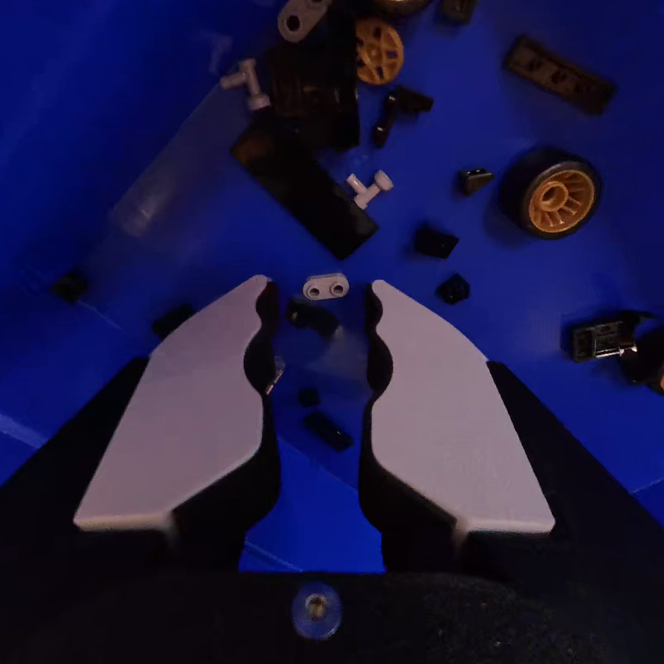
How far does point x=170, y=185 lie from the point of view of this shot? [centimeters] 12.6 cm
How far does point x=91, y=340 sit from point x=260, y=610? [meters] 0.121 m
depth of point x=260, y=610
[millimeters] 50 mm
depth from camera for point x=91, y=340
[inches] 5.6 in
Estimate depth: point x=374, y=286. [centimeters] 11.9 cm
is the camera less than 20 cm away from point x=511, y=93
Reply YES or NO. YES
